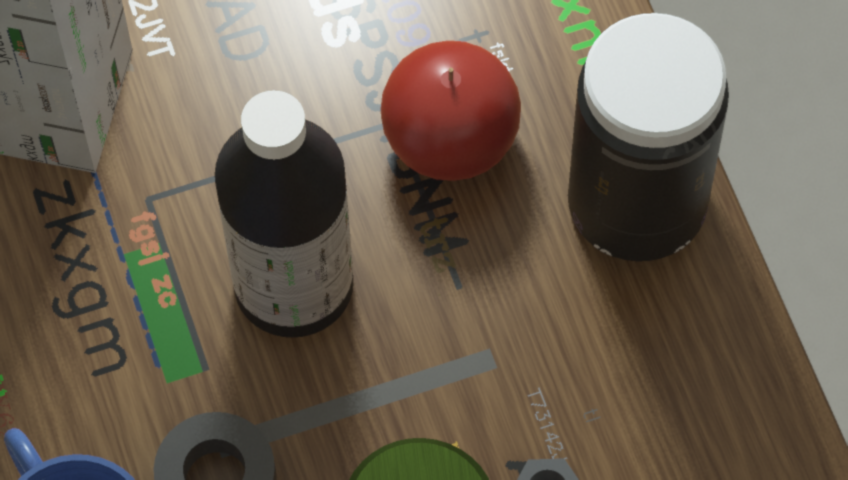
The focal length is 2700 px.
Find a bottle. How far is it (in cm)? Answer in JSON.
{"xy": [285, 218], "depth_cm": 130.8}
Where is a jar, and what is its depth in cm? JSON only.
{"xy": [646, 136], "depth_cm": 131.9}
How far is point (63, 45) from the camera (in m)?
1.349
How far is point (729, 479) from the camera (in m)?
1.394
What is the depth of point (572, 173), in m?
1.416
